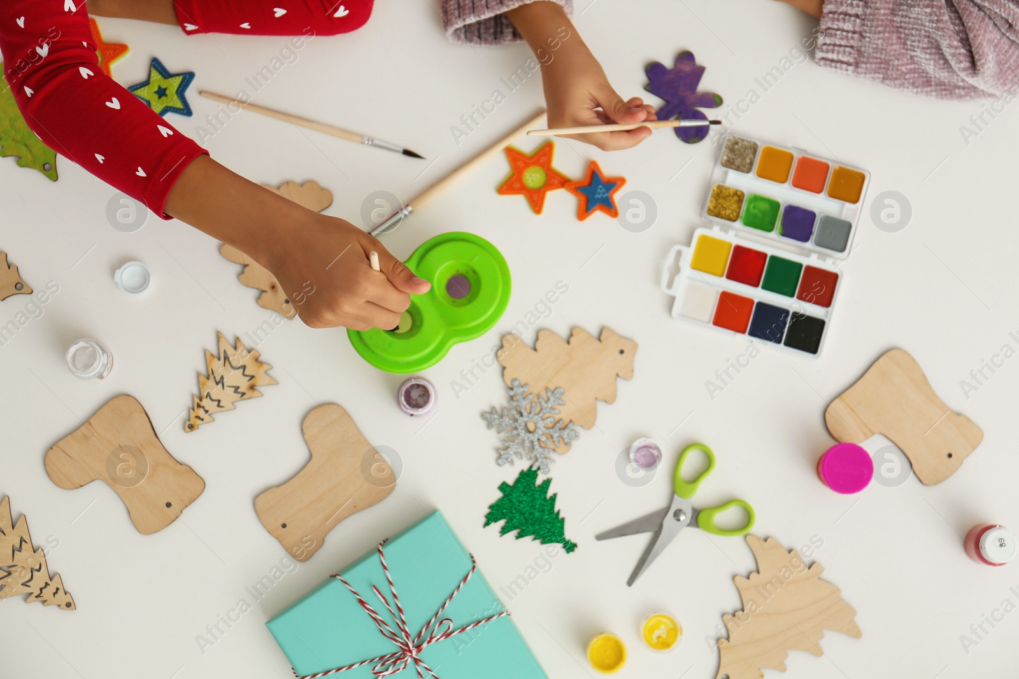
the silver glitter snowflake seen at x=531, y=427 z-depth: 0.717 m
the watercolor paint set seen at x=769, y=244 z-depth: 0.730 m
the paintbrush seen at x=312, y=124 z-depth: 0.727 m
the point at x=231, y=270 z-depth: 0.729 m
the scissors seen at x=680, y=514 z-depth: 0.718 m
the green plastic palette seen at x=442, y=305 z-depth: 0.700 m
